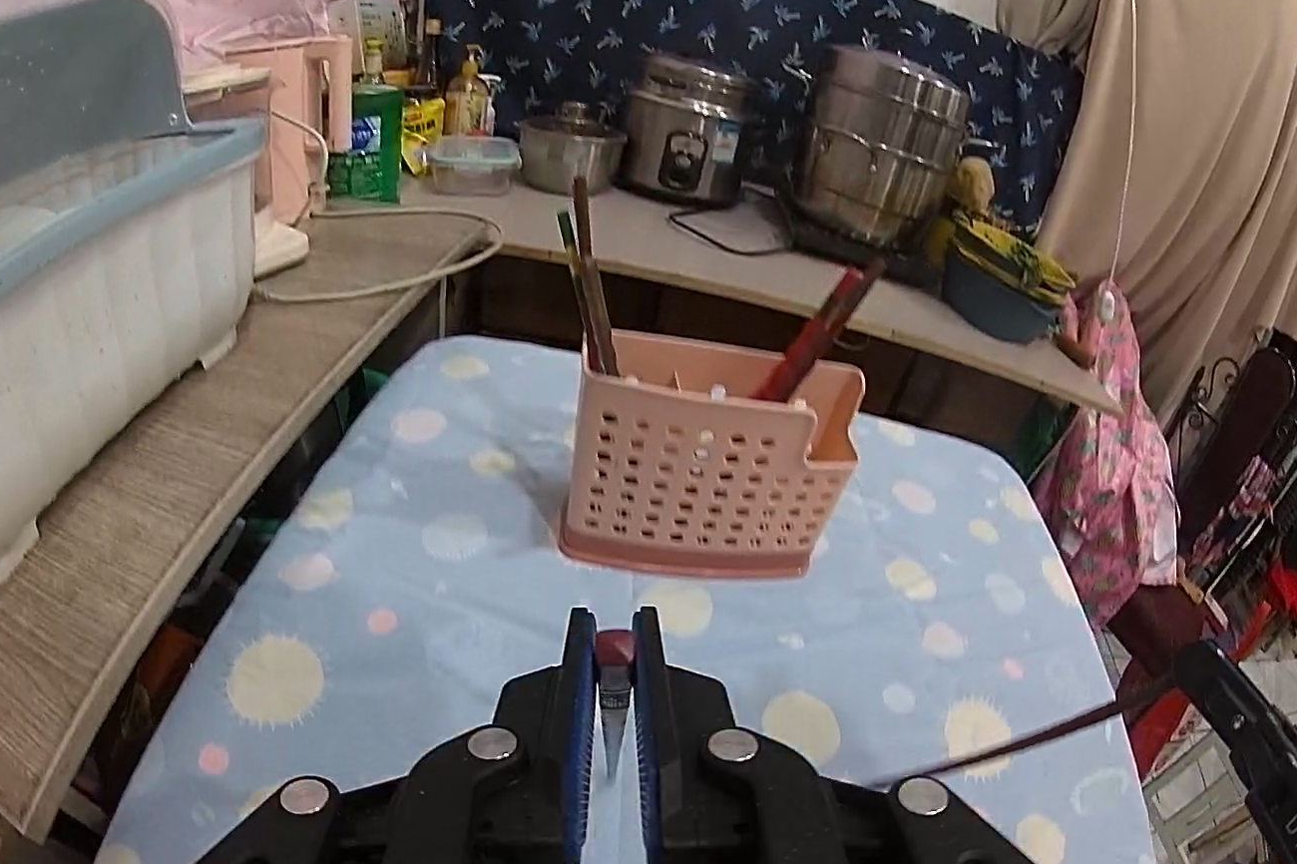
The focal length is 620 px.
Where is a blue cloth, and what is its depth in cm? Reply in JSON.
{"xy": [414, 585], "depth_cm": 37.7}
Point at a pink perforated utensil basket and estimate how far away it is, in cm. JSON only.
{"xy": [686, 481], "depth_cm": 37.2}
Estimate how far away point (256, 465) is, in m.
0.352
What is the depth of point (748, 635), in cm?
38.4
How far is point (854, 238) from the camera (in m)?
0.910
